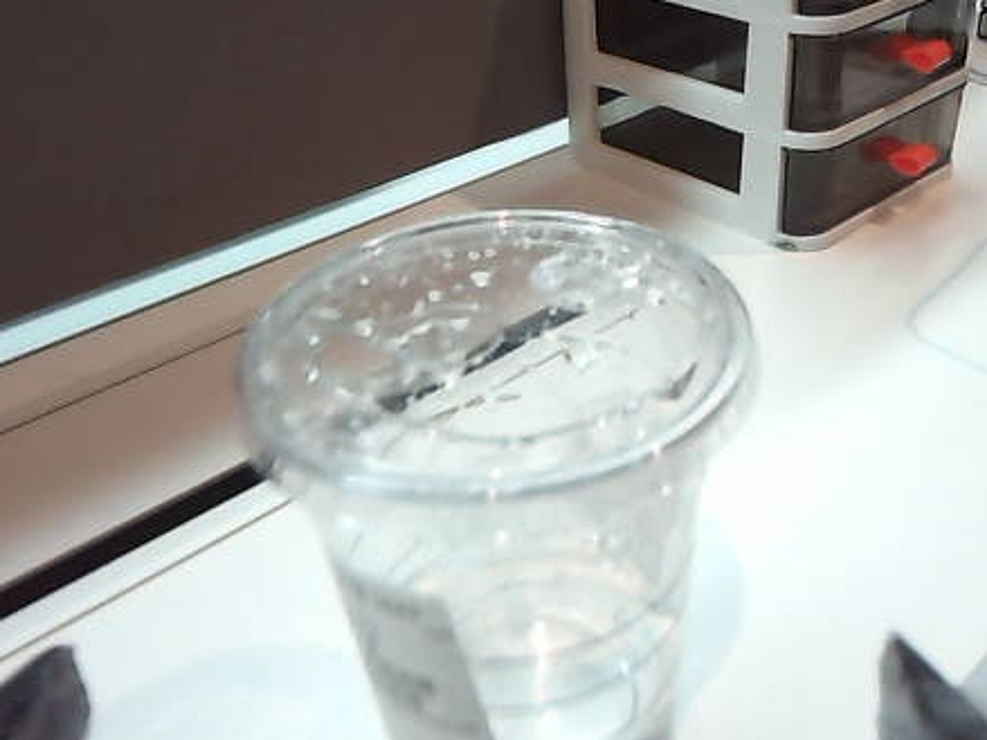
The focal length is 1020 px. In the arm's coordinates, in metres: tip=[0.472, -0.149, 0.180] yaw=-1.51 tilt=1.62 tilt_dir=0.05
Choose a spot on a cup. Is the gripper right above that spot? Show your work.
Cup: pixel (495, 399)
Going straight down, the gripper lands: below the picture
Offset right in the picture ≈ -0.006 m
Offset up in the picture ≈ 0.076 m
Picture right, in the arm's axes = (cos(yaw), sin(yaw)) = (cos(-1.51), sin(-1.51)) = (0.061, -0.998)
Picture up, in the arm's axes = (-sin(yaw), cos(yaw)) = (0.998, 0.061)
Move = offset right · picture right + offset up · picture up = -0.006 · (0.061, -0.998) + 0.076 · (0.998, 0.061) = (0.075, 0.011) m
Target = tip + move = (0.472, -0.149) + (0.075, 0.011) = (0.547, -0.138) m
Length of the move = √(0.075² + 0.011²) = 0.076 m
Lined up (within 0.02 m)? 0.076 ≥ 0.02, so no
